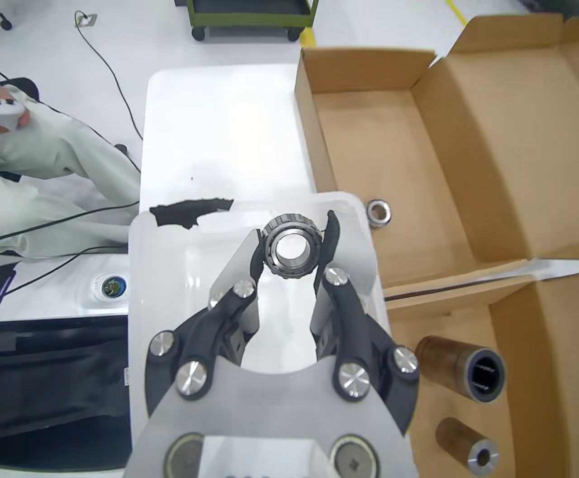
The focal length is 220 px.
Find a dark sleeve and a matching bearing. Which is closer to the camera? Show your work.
Dark sleeve: pixel (457, 366), depth ≈ 18.5 cm
Matching bearing: pixel (379, 211), depth ≈ 27.7 cm
Compare the depths: 18.5 < 27.7
Answer: dark sleeve
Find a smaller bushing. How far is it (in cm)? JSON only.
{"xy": [460, 441], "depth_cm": 19.1}
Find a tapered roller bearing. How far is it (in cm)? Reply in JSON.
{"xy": [292, 271], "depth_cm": 12.6}
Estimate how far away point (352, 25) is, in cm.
125.6
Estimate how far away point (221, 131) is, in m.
0.308
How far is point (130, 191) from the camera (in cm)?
61.9
